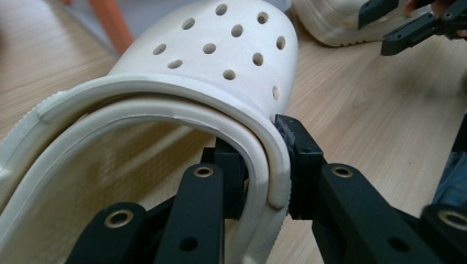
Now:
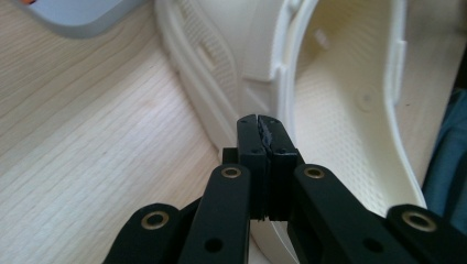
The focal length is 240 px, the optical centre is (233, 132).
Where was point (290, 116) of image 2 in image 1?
hidden
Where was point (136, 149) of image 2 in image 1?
hidden
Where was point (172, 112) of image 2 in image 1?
hidden
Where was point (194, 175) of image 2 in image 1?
hidden
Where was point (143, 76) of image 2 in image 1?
hidden
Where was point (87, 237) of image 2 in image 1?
hidden
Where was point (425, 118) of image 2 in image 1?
[424, 176]
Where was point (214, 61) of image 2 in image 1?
hidden
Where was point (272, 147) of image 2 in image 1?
on the gripper
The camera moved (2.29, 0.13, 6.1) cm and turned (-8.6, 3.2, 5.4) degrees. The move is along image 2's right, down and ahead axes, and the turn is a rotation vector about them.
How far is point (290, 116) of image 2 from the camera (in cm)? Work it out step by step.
Same point in image 1: hidden, so can't triangulate
Depth ≈ 11.3 cm
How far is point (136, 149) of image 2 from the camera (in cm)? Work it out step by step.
Same point in image 1: hidden, so can't triangulate
Depth ≈ 14.3 cm
